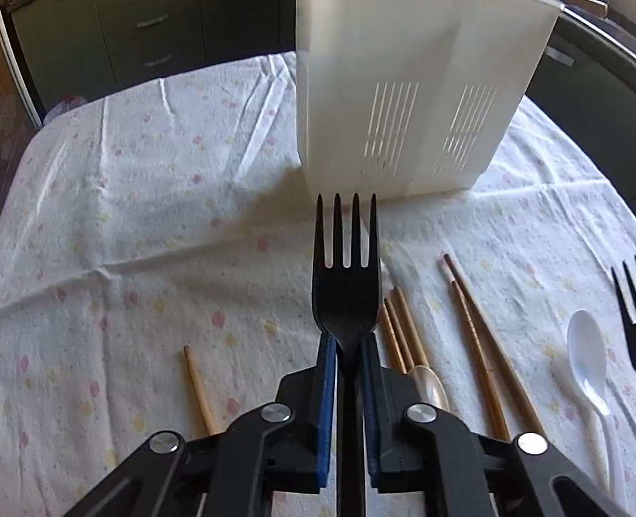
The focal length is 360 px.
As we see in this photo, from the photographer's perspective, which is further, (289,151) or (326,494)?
(289,151)

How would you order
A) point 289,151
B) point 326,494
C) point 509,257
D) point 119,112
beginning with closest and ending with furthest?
1. point 326,494
2. point 509,257
3. point 289,151
4. point 119,112

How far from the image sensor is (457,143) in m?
0.21

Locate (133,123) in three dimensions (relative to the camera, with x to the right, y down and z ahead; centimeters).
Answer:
(-18.1, -12.9, 29.6)

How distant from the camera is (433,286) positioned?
208mm

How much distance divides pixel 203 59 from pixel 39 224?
1.68 m

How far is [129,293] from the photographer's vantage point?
19.9 centimetres

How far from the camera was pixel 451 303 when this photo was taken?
203 millimetres

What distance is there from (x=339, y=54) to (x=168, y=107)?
9.37 inches

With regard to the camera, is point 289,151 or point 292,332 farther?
point 289,151

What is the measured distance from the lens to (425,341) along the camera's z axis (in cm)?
18.9

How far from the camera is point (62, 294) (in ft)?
0.64

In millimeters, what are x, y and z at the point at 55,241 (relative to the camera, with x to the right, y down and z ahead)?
(-202, -12, 219)

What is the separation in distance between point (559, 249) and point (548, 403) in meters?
0.12

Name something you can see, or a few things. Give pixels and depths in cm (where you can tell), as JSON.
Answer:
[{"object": "lone chopstick", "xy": [198, 388], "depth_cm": 16.8}, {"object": "white flowered cloth", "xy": [135, 225], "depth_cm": 22.9}, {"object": "clear spoon", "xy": [427, 385]}, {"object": "white slotted utensil holder", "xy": [407, 91], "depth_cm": 16.7}, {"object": "black plastic fork", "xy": [345, 283], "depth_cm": 13.5}]

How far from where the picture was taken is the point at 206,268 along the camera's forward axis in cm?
21.1

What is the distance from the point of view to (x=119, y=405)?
163mm

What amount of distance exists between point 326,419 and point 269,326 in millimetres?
116
